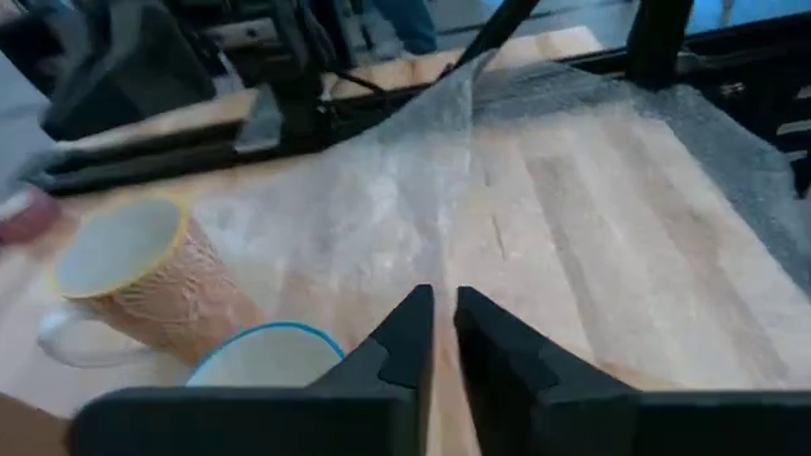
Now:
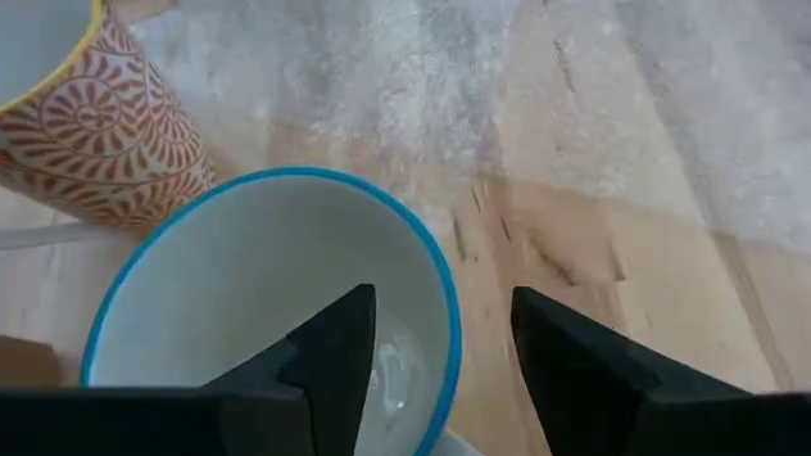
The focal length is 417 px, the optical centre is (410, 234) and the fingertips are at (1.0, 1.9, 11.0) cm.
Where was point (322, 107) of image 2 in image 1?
[323, 263]
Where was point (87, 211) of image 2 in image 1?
[154, 340]
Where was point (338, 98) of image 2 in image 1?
[335, 257]
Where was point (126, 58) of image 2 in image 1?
[197, 246]
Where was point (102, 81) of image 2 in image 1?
[180, 262]
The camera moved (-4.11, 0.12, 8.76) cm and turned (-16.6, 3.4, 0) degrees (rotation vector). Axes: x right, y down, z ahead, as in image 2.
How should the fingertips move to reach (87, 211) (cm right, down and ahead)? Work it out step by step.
Match in image 1: (154, 340)
Lens distortion: small
With the camera's turn undone = (154, 340) rotated by (16.6, -3.4, 0) degrees = (127, 219)
Shift in x = 127 - 87 = 40 px
Pixels from centre = 127 - 410 = -283 px
Depth = (focal length * move right - pixels from centre * move ahead) / shift = (417 * (-4.11) - (-283) * 8.76) / 40 = (-1713.87 - (-2479.08)) / 40 = 765.21 / 40 = 19.1 cm
Right of the camera: about -15.0 cm
Down from the camera: about -1.1 cm
From the fingertips = (right, down, depth) - fingertips = (-15.0, -1.1, 19.1) - (1.0, 1.9, 11.0) = (-16.0, -3.0, 8.1) cm
Would closing now pinch that exact spot? no
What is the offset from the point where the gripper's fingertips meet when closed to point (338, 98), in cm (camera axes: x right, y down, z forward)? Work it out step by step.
Match in image 1: (335, 257)
Lens distortion: small
With the camera's turn undone = (335, 257) rotated by (16.6, -3.4, 0) degrees = (307, 134)
Shift in y = 134 - 98 = 36 px
Pixels from centre = 134 - 234 = -100 px
Depth = (focal length * move down - pixels from centre * move ahead) / shift = (417 * 0.12 - (-100) * 8.76) / 36 = (50.04 - (-876)) / 36 = 926.04 / 36 = 25.7 cm
Right of the camera = (x - centre x) * depth / focal length = (338 - 410) * 25.7 / 417 = -4.4 cm
Down from the camera = (y - centre y) * depth / focal length = (98 - 234) * 25.7 / 417 = -8.4 cm
From the fingertips = (right, down, depth) - fingertips = (-4.4, -8.4, 25.7) - (1.0, 1.9, 11.0) = (-5.4, -10.3, 14.7) cm
Would closing now pinch that exact spot? no
